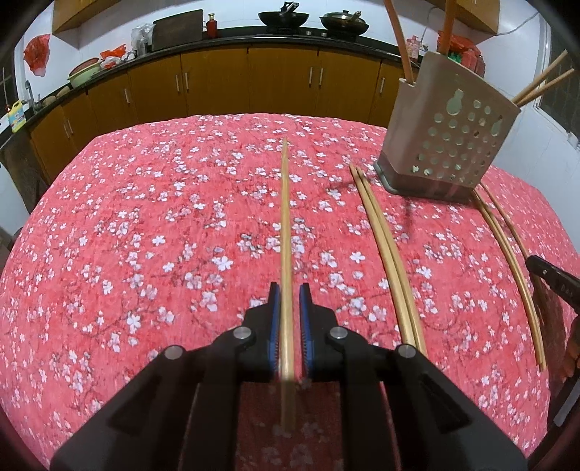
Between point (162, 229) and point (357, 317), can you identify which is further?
point (162, 229)

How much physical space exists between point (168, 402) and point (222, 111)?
1.412m

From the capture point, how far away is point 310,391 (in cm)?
9.6

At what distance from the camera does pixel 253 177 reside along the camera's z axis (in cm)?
20.3

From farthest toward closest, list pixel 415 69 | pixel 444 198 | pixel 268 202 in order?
pixel 415 69, pixel 444 198, pixel 268 202

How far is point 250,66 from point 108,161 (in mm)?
1103

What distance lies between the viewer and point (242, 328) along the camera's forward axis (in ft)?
0.258

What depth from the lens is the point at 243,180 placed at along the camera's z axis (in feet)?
0.650

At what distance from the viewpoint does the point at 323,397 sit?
9.4 centimetres

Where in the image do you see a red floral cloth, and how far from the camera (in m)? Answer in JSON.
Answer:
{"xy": [144, 236], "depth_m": 0.151}

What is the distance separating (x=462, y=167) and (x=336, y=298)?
7.64 inches

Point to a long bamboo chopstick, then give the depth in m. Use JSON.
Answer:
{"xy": [286, 232], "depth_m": 0.161}

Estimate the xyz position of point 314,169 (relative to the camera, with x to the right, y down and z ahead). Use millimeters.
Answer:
(25, -68, 218)

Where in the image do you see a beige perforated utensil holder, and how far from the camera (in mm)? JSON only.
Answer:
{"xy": [450, 141], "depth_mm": 152}

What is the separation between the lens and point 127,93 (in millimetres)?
899

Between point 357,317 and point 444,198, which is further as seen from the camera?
point 444,198

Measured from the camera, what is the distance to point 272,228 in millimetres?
164

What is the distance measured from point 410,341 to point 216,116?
0.362 m

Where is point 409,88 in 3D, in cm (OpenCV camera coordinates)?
(10.4, -12.8, 14.1)

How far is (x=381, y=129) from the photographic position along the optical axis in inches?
12.07
